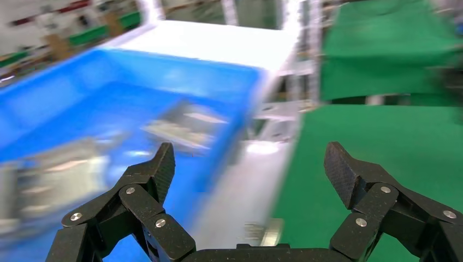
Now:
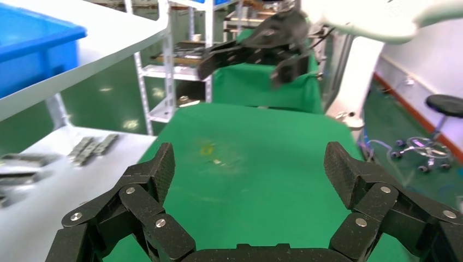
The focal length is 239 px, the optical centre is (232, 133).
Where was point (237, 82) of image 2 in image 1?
[349, 70]
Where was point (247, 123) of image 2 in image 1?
[406, 135]
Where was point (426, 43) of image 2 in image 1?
out of view
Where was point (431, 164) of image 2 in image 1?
out of view
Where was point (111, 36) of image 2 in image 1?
[262, 58]
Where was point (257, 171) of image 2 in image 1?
[444, 202]
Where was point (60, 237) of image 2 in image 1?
on the gripper
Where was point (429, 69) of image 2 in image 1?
out of view
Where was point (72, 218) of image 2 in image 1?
on the gripper
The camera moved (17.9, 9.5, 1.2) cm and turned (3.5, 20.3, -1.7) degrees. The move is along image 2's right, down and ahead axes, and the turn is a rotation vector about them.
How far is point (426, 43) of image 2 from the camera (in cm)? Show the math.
Match in image 1: out of view, so can't triangulate
Estimated depth: about 262.5 cm
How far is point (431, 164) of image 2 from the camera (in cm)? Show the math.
Match in image 1: out of view, so can't triangulate
Estimated depth: about 200.0 cm
